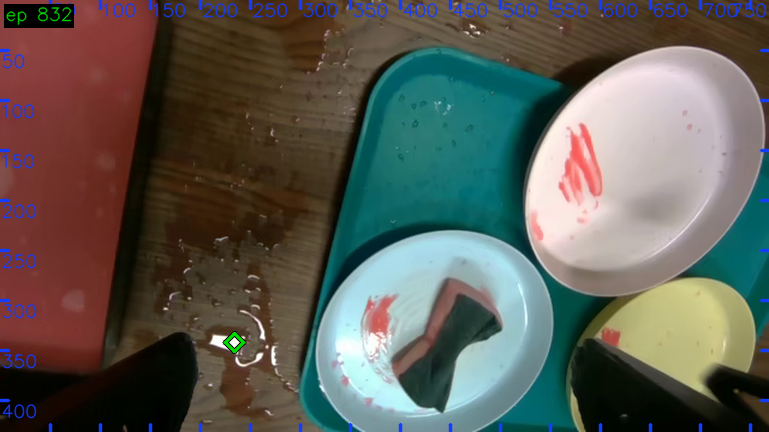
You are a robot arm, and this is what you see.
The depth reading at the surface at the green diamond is 29.1 centimetres.
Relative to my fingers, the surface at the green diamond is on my left.
